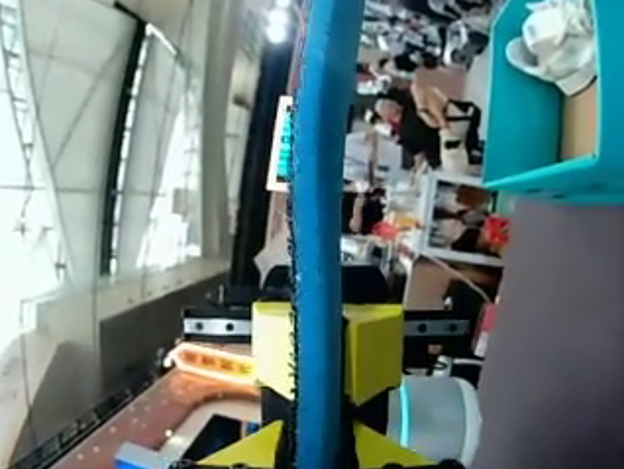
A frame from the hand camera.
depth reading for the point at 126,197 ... 5.39 m
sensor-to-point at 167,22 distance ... 5.23 m
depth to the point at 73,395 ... 4.32 m
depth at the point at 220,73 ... 5.98 m
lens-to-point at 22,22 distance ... 3.34 m
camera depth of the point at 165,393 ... 4.55 m
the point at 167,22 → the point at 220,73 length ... 1.19 m
